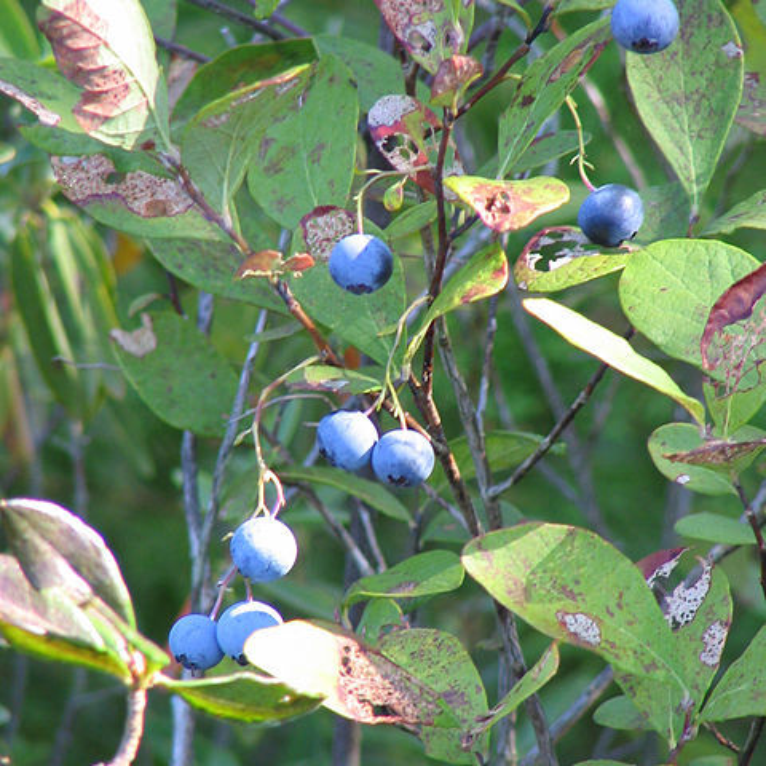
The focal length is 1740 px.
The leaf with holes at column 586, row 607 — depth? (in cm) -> 24.8 centimetres or so.
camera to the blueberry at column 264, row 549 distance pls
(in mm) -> The depth is 263 millimetres.
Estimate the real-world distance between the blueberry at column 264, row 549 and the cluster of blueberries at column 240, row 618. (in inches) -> Approximately 0.4 inches.
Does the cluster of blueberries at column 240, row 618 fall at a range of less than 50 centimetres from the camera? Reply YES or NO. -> YES
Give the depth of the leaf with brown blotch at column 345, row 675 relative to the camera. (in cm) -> It's about 24.4 centimetres away.
